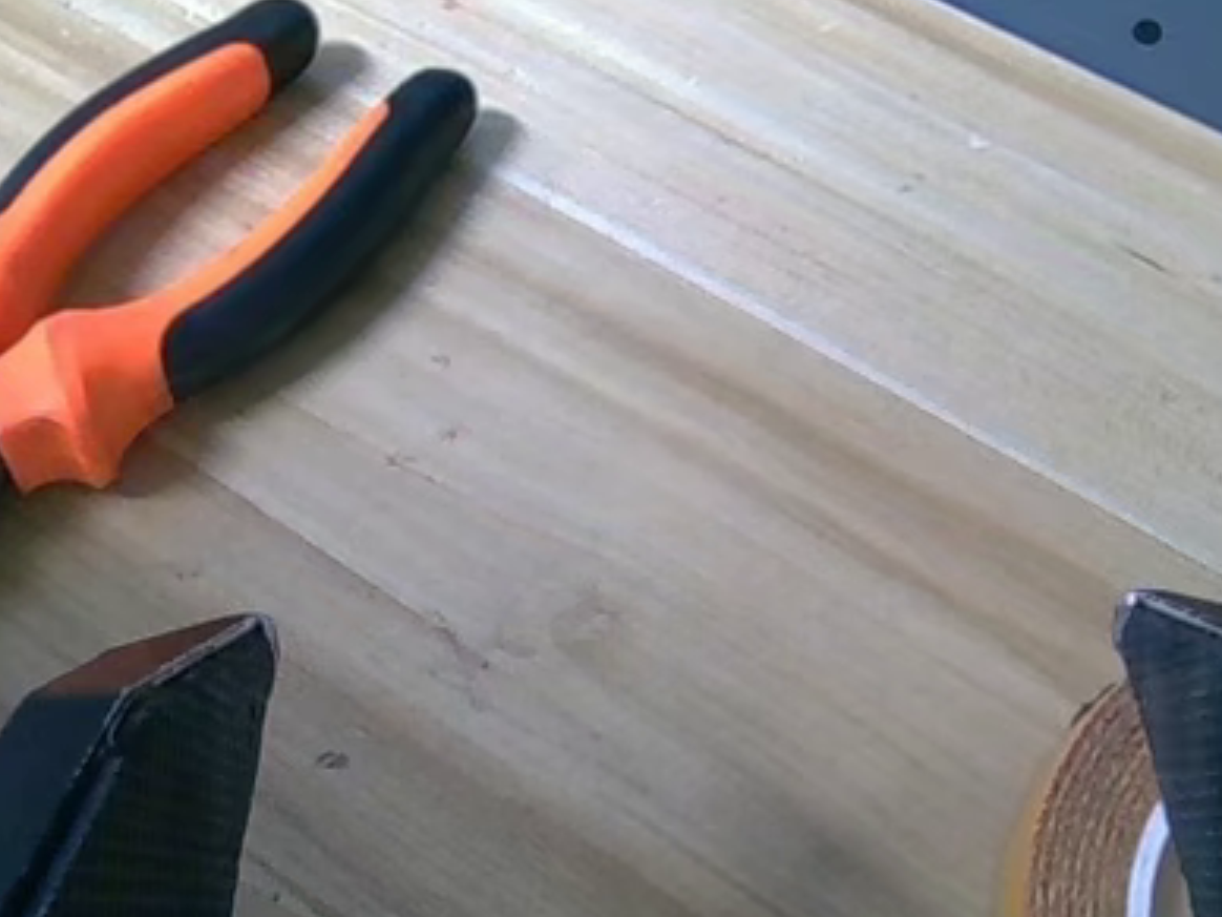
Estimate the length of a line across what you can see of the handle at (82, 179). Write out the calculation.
True span ≈ 1.6 cm
Edge pixels: (46, 138), (115, 216)
Apparent span = √((115 - 46)² + (216 - 138)²) = 104 px
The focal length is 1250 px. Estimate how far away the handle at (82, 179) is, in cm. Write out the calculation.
Distance = focal length × true span / apparent span = 1250 × 1.6 / 104 = 19.2 cm
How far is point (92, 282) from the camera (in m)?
0.205
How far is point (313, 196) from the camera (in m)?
0.204
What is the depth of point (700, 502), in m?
0.195
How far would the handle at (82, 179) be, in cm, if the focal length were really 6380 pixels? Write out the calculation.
Distance = focal length × true span / apparent span = 6380 × 1.6 / 104 = 98.2 cm
